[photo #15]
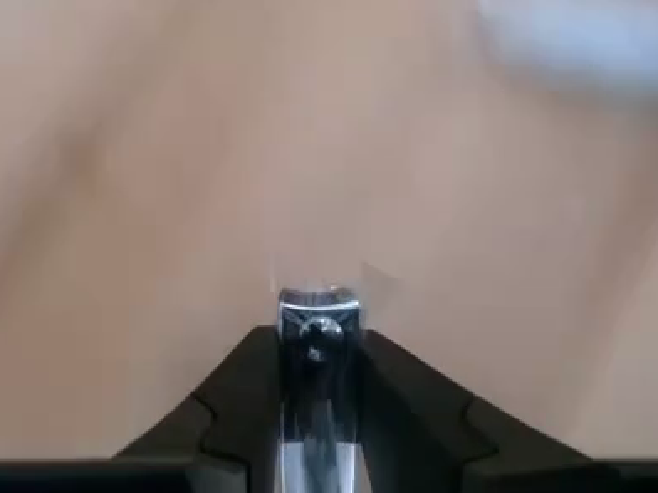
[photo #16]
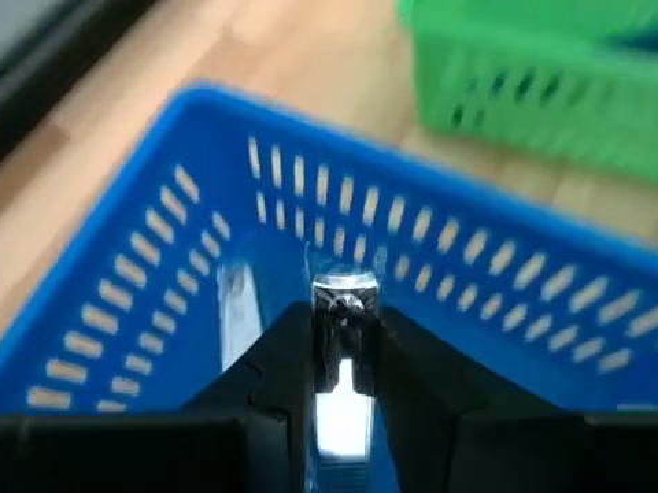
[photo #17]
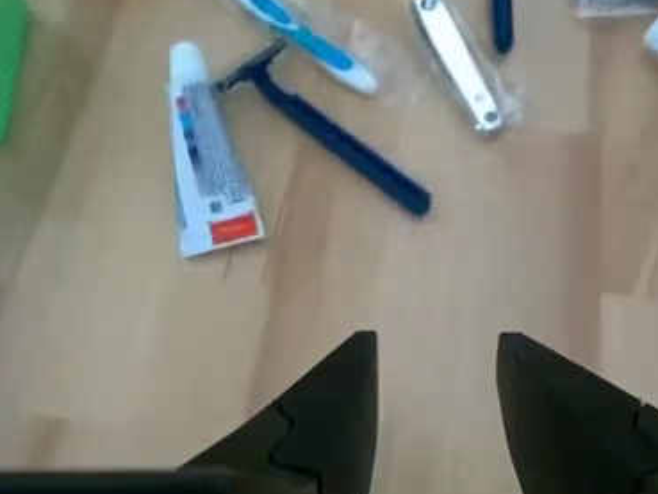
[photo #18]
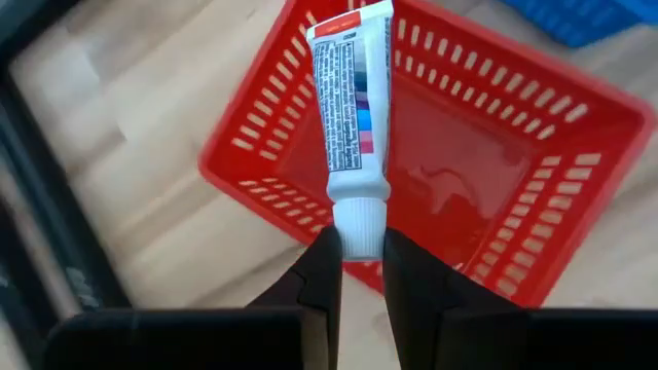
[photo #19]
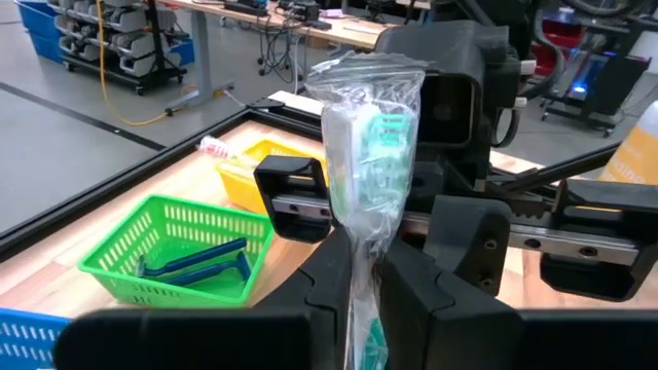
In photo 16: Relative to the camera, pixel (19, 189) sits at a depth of 16.4 cm.
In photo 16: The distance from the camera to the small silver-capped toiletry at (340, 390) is 9.7 cm.
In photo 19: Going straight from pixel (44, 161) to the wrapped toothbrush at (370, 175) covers 243.4 cm.
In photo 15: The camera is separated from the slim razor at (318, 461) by 9.7 cm.
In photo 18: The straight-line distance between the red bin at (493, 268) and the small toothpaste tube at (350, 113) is 10.2 cm.
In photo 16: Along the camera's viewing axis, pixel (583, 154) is 15.5 cm out.
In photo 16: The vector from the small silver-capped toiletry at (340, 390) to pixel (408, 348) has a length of 2.5 cm.
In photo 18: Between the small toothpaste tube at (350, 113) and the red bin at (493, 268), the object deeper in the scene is the red bin.
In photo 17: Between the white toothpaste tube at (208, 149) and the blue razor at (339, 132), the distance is 5.9 cm.
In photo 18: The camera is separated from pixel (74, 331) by 3.5 cm.
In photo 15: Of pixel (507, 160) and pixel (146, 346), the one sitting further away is pixel (507, 160).
